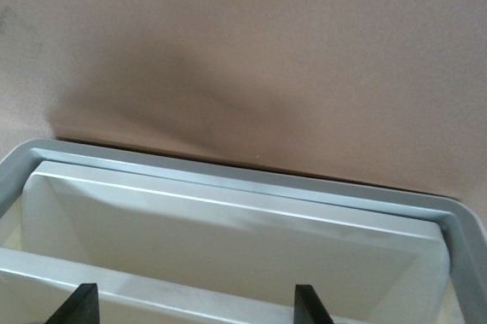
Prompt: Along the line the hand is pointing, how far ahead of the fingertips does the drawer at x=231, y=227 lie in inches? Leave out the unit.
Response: 2.1

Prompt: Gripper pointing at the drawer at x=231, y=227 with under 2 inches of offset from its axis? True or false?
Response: true

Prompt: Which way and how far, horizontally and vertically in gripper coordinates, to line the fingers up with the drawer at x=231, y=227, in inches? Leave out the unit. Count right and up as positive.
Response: (0.8, 1.0)

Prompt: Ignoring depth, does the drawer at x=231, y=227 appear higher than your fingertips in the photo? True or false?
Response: true

